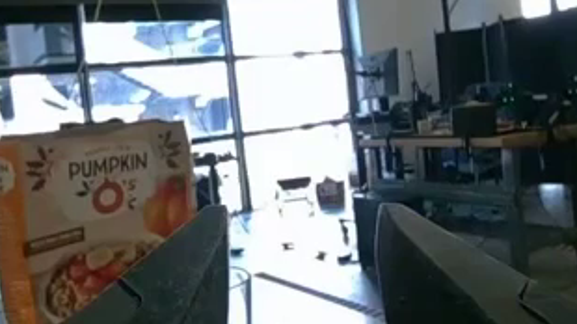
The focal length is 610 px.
estimated depth of point (462, 151) (metres) = 3.98
nearest pick (point (138, 2), point (503, 64)) = point (503, 64)
point (131, 64) distance to camera (metres) = 5.53
estimated depth of point (237, 32) (metres) = 5.88
depth to point (205, 155) (metres) = 5.80
